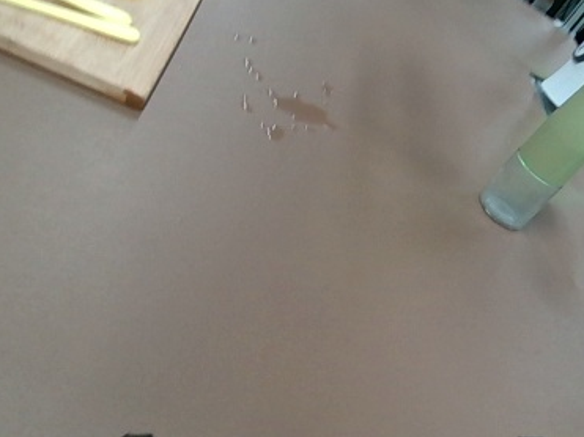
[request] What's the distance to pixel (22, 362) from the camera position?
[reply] 38.4cm
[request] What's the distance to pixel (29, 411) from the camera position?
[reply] 36.6cm
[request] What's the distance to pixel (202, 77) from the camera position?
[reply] 67.1cm
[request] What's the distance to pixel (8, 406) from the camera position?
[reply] 36.3cm
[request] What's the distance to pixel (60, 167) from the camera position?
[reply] 50.0cm
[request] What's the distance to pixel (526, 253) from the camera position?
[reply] 73.0cm
